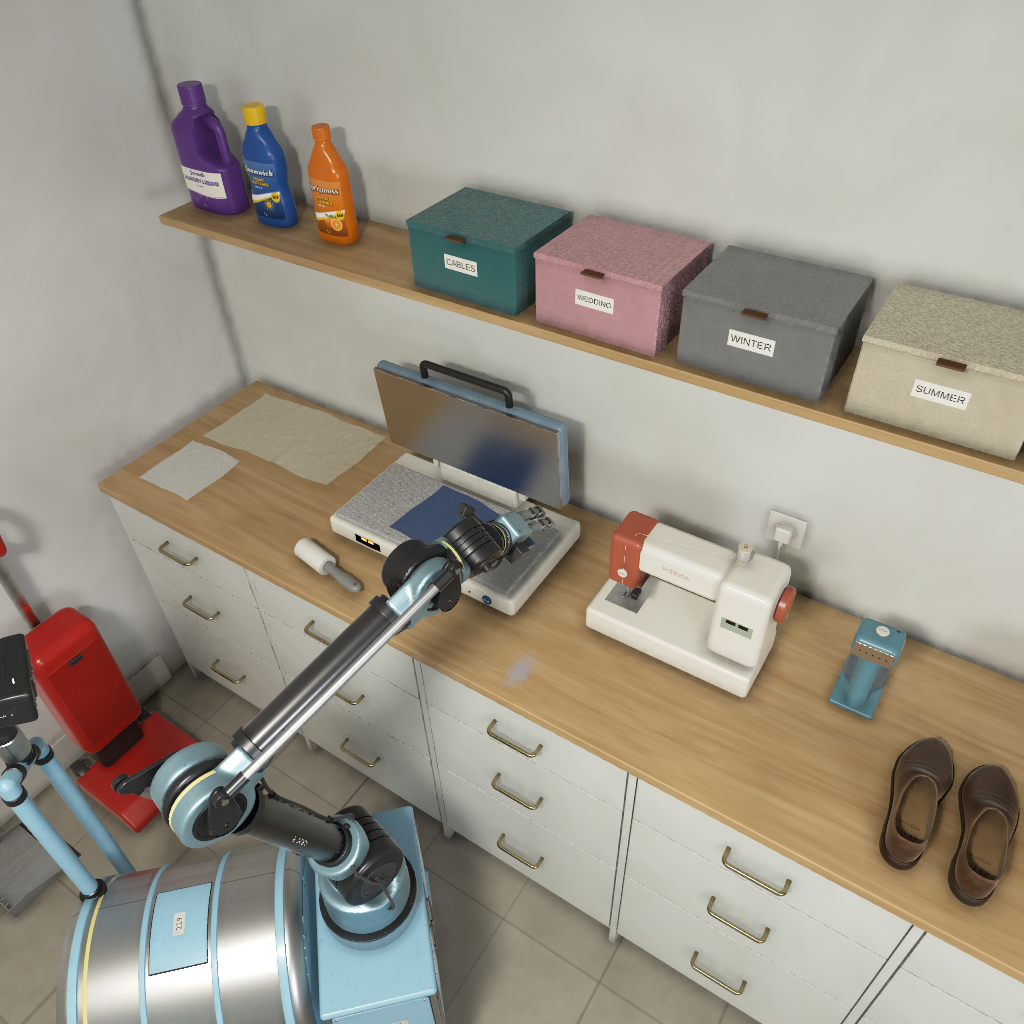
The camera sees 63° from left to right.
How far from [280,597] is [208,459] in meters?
0.546

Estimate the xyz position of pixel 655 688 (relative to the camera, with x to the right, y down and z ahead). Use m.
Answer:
(0.304, 0.374, 1.753)

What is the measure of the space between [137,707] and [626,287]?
198.6 centimetres

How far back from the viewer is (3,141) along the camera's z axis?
1881 millimetres

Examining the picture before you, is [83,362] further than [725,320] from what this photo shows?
Yes

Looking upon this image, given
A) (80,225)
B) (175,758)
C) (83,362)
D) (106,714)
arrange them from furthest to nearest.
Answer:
(106,714) > (83,362) > (80,225) > (175,758)

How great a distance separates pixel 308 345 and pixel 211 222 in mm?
490

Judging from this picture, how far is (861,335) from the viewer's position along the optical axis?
4.940 feet

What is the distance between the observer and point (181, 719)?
279.6 cm

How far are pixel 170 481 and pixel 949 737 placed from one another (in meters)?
2.018

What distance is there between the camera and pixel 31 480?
2228 mm

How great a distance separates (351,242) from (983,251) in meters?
1.280

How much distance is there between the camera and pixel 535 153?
1.657 meters

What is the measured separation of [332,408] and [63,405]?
735 mm

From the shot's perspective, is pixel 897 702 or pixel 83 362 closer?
pixel 897 702

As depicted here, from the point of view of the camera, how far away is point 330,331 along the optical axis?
2350 mm

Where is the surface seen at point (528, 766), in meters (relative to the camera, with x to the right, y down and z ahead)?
(0.038, 0.581, 1.889)

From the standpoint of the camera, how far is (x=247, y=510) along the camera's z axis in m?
2.217

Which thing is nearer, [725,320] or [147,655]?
[725,320]

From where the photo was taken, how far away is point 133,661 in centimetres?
276.7

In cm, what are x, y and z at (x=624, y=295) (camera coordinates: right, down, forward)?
(20.0, -38.4, 146.9)

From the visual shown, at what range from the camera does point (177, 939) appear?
160.3 centimetres

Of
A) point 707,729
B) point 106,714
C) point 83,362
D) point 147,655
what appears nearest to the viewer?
point 707,729
